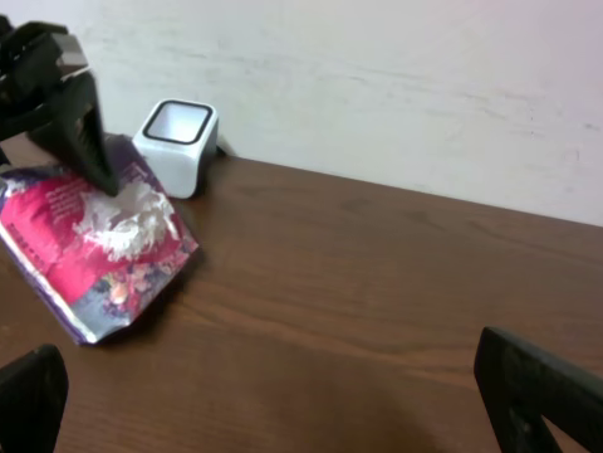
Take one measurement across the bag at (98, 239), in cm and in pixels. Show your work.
Actual size ≈ 11.5 cm
Edges: (49, 166), (145, 308)
Size in the image = √((145 - 49)² + (308 - 166)²) = 171 px
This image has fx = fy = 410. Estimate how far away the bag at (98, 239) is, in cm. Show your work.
Distance = focal length × actual size / size in the image = 410 × 11.5 / 171 = 27.6 cm
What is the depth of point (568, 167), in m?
0.53
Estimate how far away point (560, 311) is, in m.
0.39
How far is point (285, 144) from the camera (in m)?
0.59
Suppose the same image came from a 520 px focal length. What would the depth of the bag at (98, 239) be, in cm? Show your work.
Distance = focal length × actual size / size in the image = 520 × 11.5 / 171 = 35.0 cm
